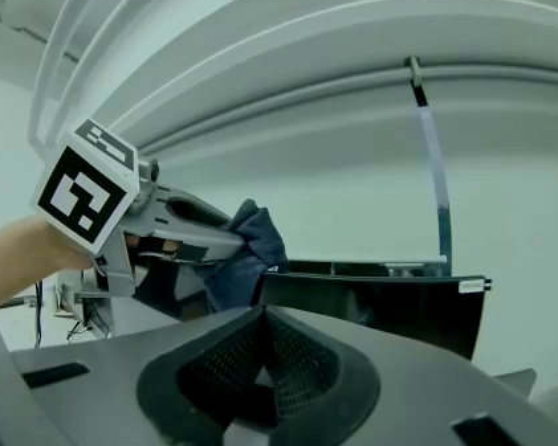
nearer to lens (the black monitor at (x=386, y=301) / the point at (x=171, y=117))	black monitor at (x=386, y=301)
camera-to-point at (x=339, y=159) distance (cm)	60.3
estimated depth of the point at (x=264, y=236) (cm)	21.5
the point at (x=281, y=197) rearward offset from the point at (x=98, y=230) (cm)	56.8
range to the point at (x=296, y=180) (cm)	66.0
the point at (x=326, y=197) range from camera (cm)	61.4
